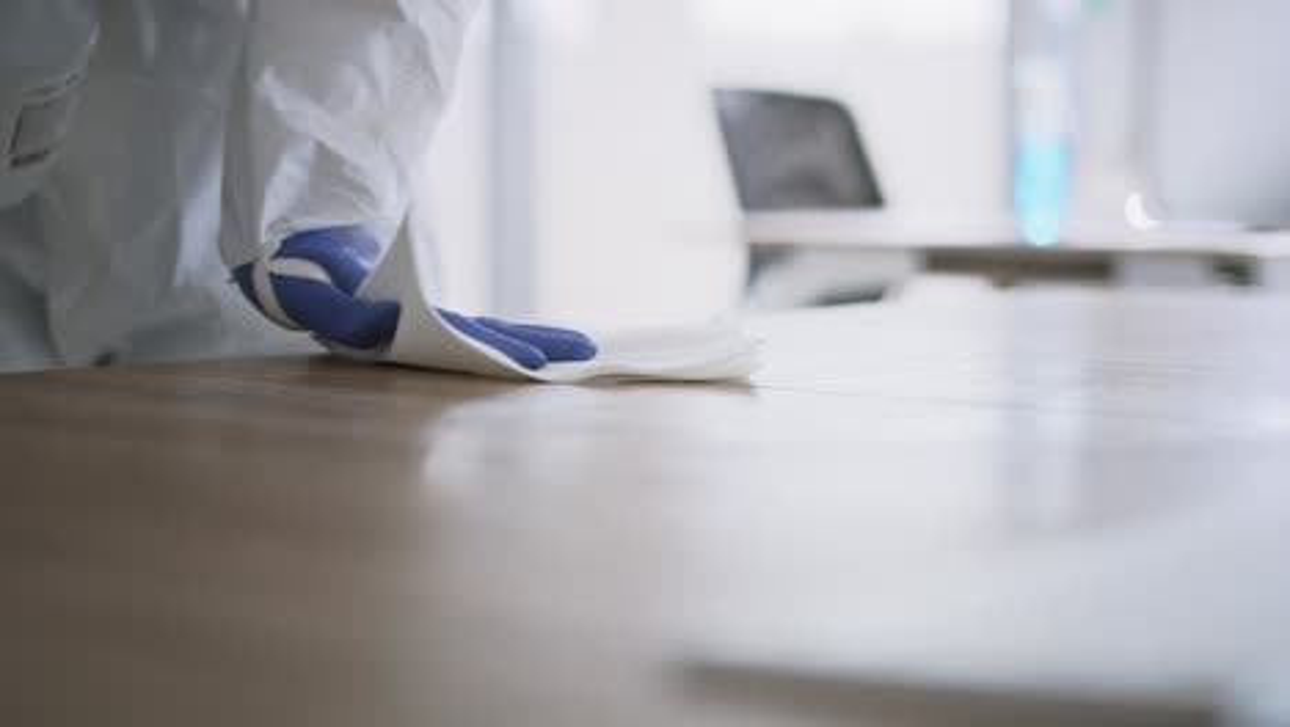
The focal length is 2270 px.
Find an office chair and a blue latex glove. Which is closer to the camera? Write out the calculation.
Office chair: pixel (803, 180), depth ≈ 489.4 cm
Blue latex glove: pixel (381, 315), depth ≈ 126.3 cm
Compare the depths: 126.3 < 489.4
Closer to the camera: blue latex glove
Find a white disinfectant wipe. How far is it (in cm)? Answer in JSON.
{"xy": [605, 364], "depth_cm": 121.1}
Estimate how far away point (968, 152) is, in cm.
609.8
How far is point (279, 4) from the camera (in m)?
1.35
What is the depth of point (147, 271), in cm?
158.8
